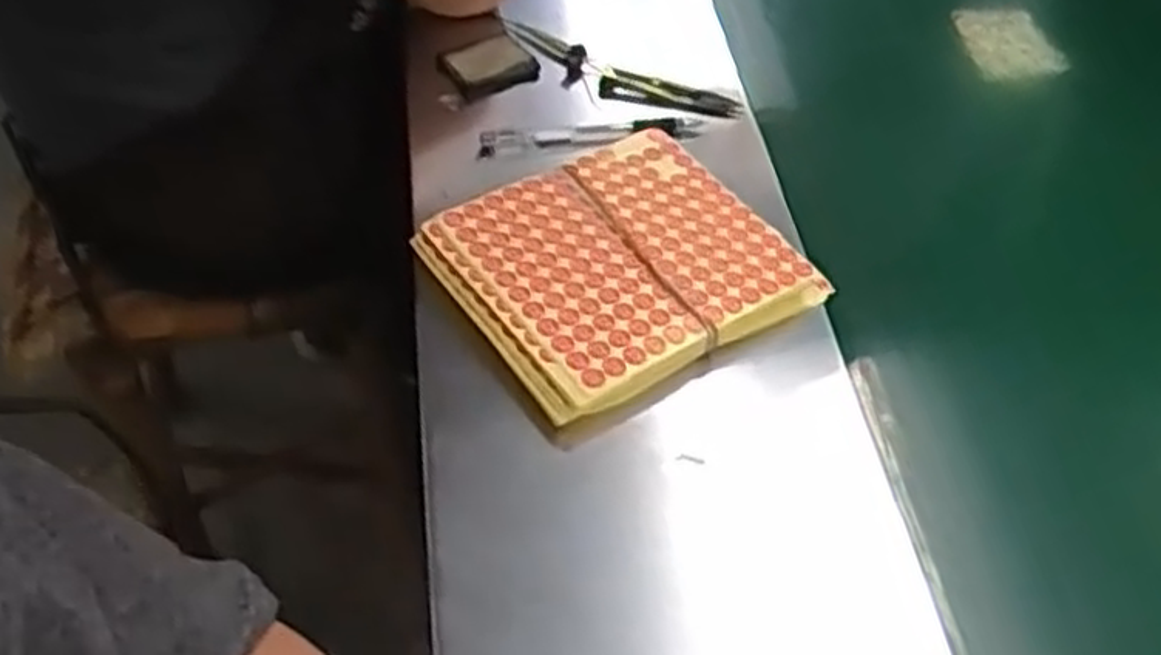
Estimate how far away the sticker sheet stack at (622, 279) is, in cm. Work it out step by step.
Opposite edges: (412, 238), (831, 293)
Actual span: about 25.0 cm
Span in pixels = sqrt((831 - 412)^2 + (293 - 238)^2) = 423 px
Focal length: about 1120 px
Distance = focal length * actual span / span in pixels = 1120 * 25.0 / 423 = 66.2 cm
